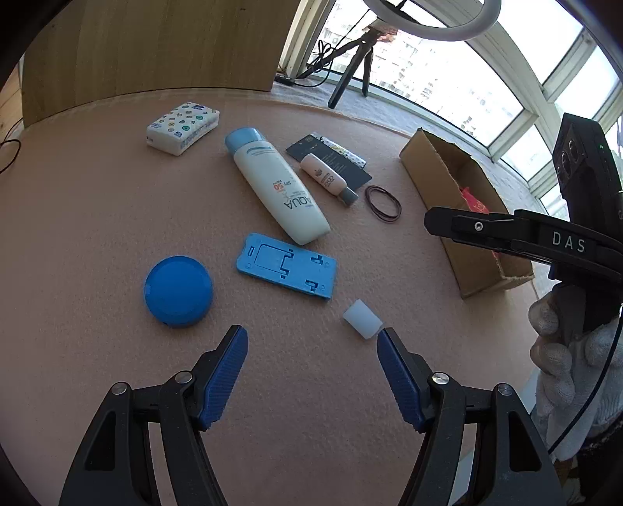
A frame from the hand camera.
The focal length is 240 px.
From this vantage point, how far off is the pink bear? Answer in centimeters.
can't see any pink bear

What's the camera depth reading for the blue round lid at pixel <178, 291>? Answer in centimeters.
14.1 centimeters

Do you have the blue phone stand in sight? (yes/no)
yes

Point to a tissue pack, then give the depth in centimeters.
<182, 127>, 19.0 centimeters

